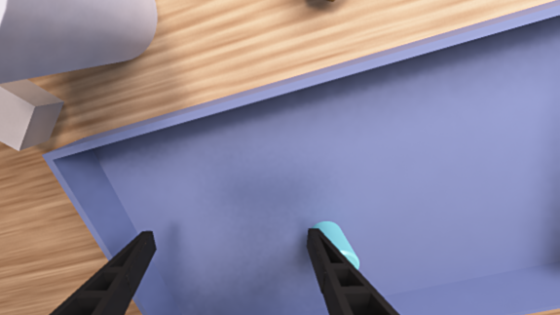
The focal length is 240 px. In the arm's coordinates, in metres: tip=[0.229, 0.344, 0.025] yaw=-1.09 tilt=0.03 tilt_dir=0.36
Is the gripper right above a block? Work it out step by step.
Block: at (14, 112)
Where the gripper would land: (234, 200)
Error right in the image ~ -0.105 m
Error up in the image ~ 0.062 m
Image right, in the arm's axes = (cos(yaw), sin(yaw)) = (cos(-1.09), sin(-1.09)) = (0.462, -0.887)
Image up, in the arm's axes = (-sin(yaw), cos(yaw)) = (0.887, 0.462)
Move = error right * image right + error up * image up = -0.105 * (0.462, -0.887) + 0.062 * (0.887, 0.462) = (0.006, 0.122) m
Goal = tip + move = (0.229, 0.344) + (0.006, 0.122) = (0.235, 0.466) m
Distance to move = sqrt(0.006**2 + 0.122**2) = 0.122 m
Lined up (within 0.02 m)? 0.122 >= 0.02, so no
